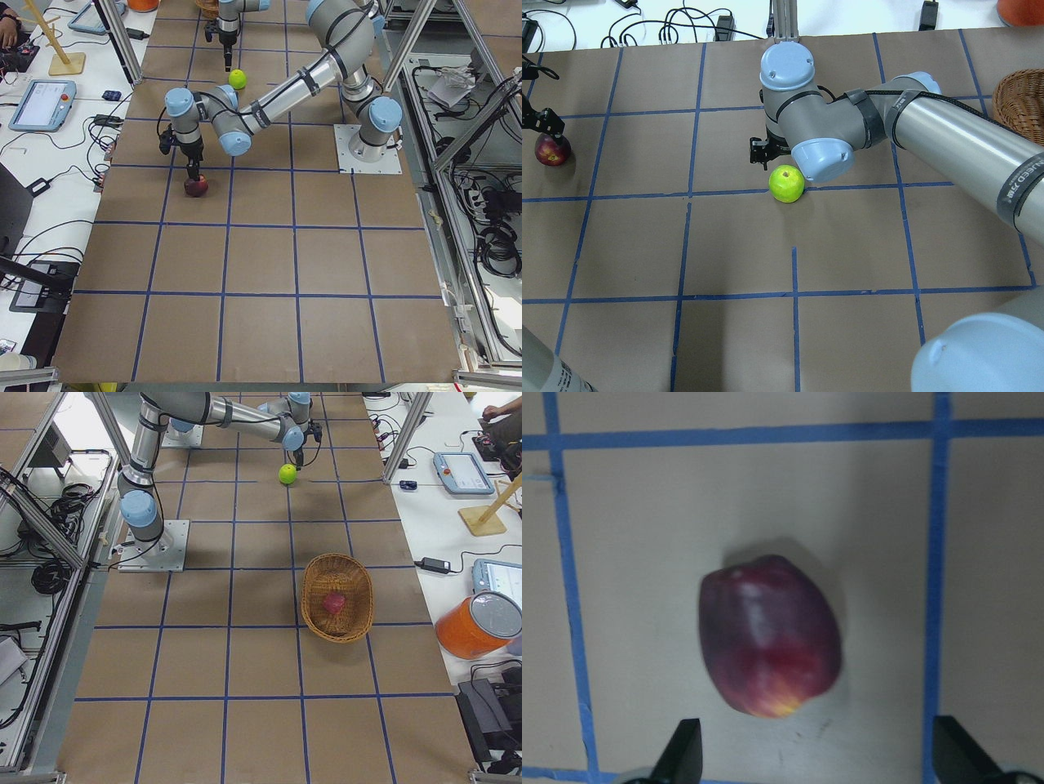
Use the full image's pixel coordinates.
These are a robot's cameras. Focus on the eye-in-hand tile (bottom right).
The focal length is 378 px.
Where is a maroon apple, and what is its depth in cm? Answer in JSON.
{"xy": [769, 637], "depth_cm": 20.3}
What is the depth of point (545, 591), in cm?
25.2
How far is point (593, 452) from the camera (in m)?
0.232
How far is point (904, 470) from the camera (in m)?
0.216
